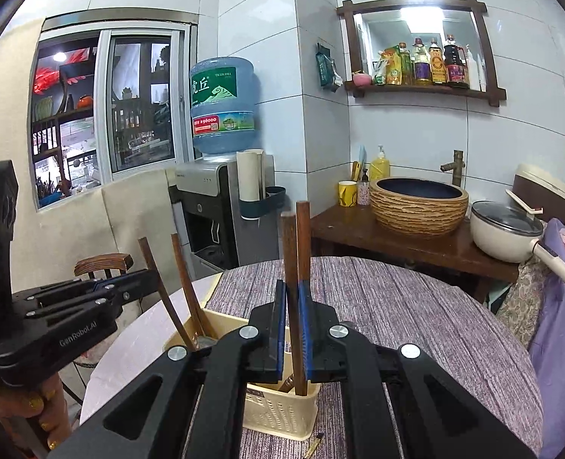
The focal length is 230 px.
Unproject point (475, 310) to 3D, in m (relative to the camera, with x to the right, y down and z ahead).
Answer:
(0.393, 0.168, 0.332)

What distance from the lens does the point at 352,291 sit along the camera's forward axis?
0.464 metres

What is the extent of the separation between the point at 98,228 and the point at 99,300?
2.820ft

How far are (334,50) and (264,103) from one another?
0.446 meters

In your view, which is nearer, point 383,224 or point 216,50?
point 383,224

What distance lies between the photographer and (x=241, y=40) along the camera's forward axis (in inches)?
30.91

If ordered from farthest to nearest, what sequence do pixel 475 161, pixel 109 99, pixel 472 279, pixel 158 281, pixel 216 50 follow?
pixel 216 50 > pixel 475 161 > pixel 109 99 > pixel 472 279 > pixel 158 281

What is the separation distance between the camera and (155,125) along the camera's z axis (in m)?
0.865

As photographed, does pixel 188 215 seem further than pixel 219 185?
Yes

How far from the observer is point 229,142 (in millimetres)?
799

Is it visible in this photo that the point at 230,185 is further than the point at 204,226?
No

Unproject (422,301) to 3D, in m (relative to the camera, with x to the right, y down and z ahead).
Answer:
(0.285, 0.148, 0.400)

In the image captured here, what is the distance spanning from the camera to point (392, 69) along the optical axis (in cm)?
72.9

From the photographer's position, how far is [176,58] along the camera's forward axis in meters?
0.773

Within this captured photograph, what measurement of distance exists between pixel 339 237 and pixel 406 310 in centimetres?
40.7

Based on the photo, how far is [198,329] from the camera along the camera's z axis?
8.60 inches

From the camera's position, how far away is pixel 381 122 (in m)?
0.936

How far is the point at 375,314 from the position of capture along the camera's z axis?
0.394m

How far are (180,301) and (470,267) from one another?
75.7cm

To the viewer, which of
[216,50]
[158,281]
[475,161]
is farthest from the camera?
[216,50]

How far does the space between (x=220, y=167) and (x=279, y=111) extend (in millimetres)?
326

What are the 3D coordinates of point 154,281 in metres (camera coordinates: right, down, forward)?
(-0.098, 0.040, 0.156)

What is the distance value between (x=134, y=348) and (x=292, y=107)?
0.861 meters
